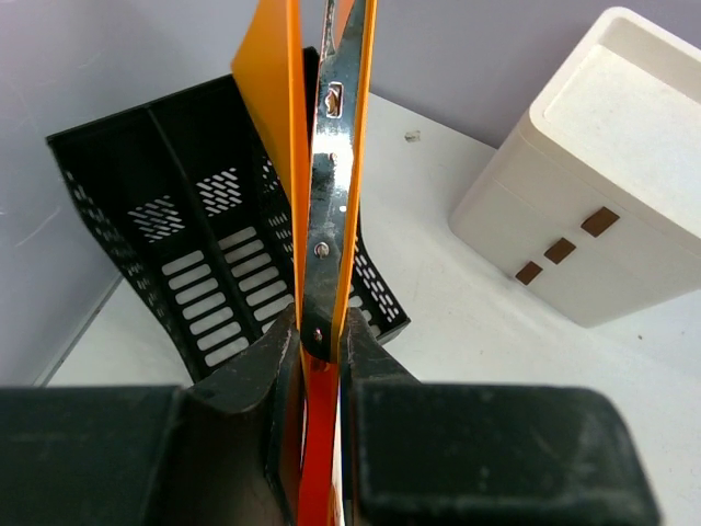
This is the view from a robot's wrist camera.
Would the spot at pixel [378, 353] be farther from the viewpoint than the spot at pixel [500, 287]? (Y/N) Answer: N
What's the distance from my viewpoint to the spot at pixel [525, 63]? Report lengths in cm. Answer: 59.9 cm
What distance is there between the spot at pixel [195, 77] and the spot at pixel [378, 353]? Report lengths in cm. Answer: 61.0 cm
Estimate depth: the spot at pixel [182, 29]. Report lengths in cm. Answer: 52.2 cm
